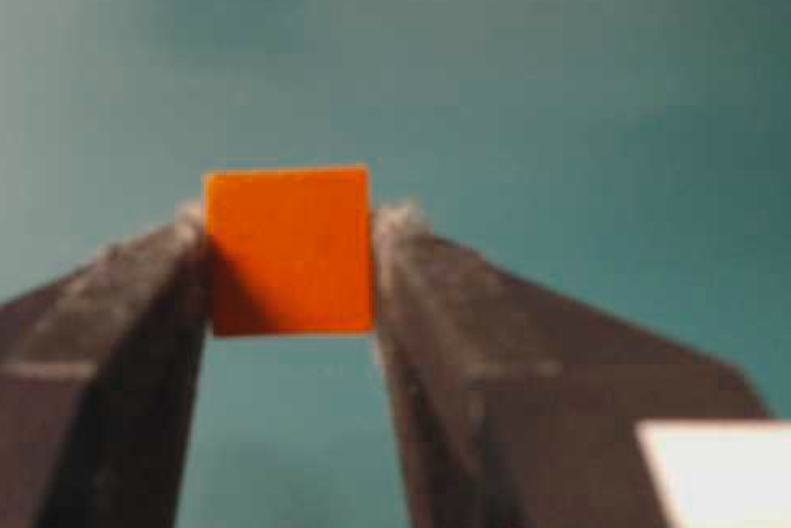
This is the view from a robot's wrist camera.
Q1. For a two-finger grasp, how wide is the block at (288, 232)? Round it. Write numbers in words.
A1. Two centimetres.

